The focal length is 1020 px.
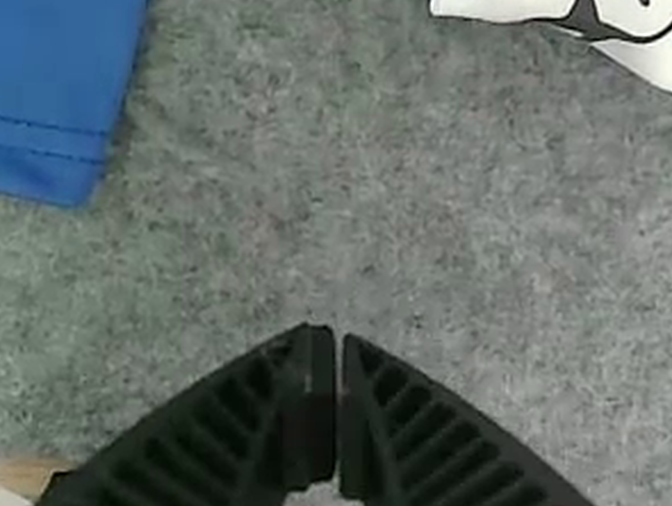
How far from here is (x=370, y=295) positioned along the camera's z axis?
0.253 meters

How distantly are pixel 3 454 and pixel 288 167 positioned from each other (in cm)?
9.7

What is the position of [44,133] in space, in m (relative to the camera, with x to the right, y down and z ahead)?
(-0.063, -0.026, 0.227)

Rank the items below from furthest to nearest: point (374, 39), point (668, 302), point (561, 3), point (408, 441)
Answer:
point (668, 302) → point (374, 39) → point (561, 3) → point (408, 441)

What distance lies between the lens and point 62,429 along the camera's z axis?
255mm

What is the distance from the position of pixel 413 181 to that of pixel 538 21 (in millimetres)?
50

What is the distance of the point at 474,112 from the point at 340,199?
3.8 cm

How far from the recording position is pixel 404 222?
24.8cm

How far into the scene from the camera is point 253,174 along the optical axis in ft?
0.794

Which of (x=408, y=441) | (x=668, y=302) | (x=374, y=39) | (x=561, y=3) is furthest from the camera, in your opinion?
(x=668, y=302)

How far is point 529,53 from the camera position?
0.786 feet

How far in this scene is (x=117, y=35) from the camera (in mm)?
223

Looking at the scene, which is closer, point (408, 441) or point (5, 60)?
point (408, 441)

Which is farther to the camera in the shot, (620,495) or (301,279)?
(620,495)

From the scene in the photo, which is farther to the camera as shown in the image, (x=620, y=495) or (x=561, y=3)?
(x=620, y=495)

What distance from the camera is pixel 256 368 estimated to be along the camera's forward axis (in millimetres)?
127

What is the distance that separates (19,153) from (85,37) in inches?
1.14

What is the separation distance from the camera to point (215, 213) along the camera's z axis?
244mm

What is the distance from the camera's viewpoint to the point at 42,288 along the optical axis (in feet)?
0.804

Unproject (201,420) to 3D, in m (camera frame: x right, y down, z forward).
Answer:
(-0.015, 0.018, 0.116)

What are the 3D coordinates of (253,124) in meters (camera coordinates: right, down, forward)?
(-0.019, -0.030, 0.238)
